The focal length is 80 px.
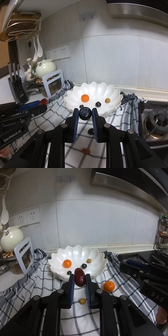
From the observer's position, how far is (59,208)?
39.0 cm

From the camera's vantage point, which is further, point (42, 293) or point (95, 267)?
point (95, 267)

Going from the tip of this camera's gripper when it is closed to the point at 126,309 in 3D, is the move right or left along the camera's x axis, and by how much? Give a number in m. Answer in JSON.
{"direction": "right", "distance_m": 0.044}

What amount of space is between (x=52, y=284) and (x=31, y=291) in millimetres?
104

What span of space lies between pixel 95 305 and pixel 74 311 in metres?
0.20

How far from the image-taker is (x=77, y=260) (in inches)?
18.06

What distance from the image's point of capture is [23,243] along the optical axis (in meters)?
0.31

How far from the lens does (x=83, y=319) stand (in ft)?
0.59

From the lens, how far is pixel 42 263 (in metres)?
0.41

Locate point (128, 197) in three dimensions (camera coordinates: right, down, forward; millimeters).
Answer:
(329, -403, 415)

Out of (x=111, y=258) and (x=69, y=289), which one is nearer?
(x=69, y=289)

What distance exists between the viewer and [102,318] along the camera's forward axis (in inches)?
1.73

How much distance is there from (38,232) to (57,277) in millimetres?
302

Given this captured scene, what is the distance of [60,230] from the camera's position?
0.45 m

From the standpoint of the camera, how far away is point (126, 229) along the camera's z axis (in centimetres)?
53.4

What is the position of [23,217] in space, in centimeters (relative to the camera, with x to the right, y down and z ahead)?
(-36.7, -22.3, 34.8)

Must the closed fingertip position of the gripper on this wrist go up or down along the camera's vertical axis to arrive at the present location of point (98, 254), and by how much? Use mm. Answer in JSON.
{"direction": "up", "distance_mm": 25}

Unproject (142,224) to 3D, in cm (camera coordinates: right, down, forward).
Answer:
(53.5, -25.4, 54.0)

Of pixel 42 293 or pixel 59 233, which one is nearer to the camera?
pixel 42 293

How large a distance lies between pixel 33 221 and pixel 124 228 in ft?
2.04

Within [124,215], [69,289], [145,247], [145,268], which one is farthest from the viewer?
[145,247]

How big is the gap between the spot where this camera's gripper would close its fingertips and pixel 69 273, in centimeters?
23.5

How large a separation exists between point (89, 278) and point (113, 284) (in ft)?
0.72

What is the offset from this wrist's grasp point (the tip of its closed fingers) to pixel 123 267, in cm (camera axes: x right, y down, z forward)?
(8.1, -1.4, 0.5)

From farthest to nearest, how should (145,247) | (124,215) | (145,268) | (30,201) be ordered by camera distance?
(145,247) → (124,215) → (30,201) → (145,268)

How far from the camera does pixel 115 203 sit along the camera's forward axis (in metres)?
0.43

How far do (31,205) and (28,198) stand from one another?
0.06 m
